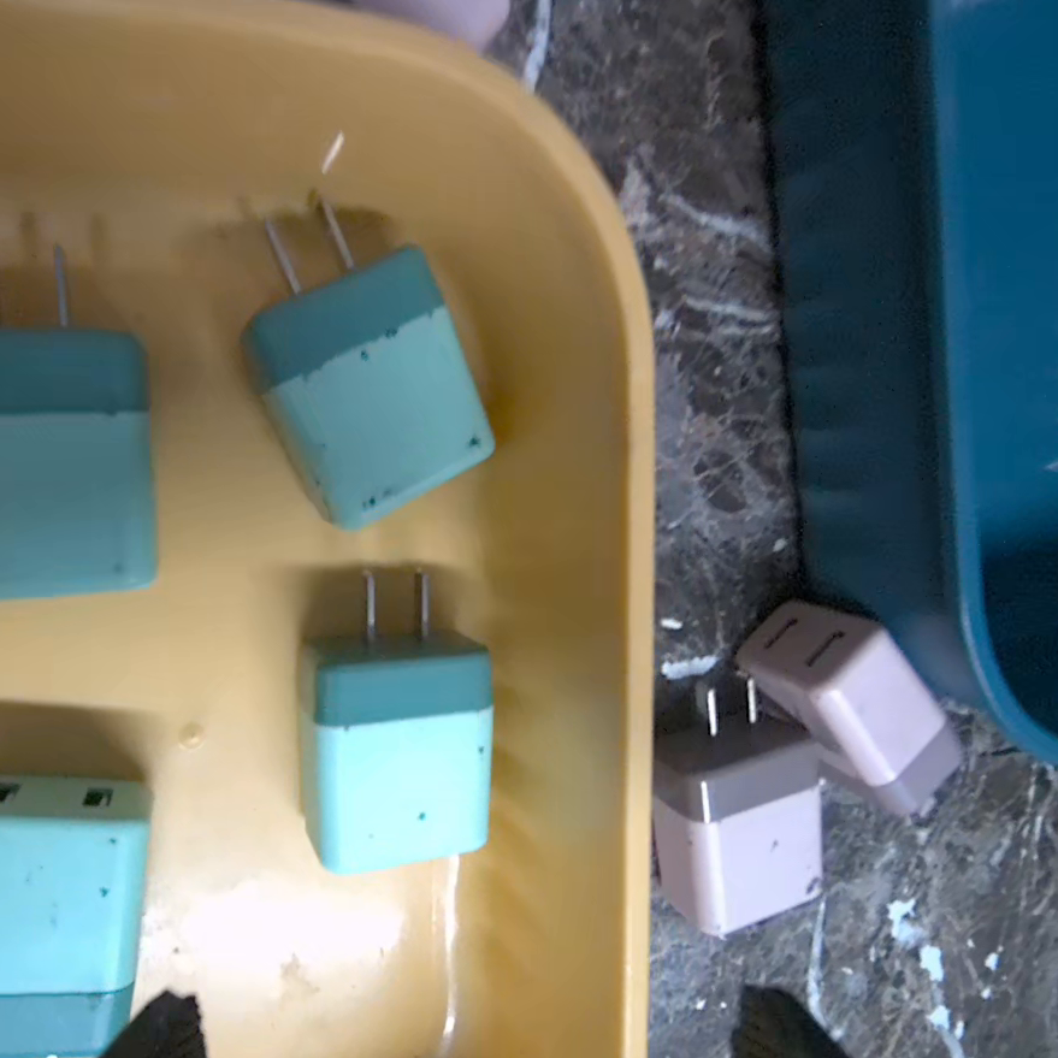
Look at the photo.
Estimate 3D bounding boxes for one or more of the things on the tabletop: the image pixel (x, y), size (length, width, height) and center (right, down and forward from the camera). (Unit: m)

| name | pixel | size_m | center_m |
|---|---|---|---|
| pink usb charger | [878, 730] | [0.048, 0.030, 0.040] | [0.081, 0.046, 0.228] |

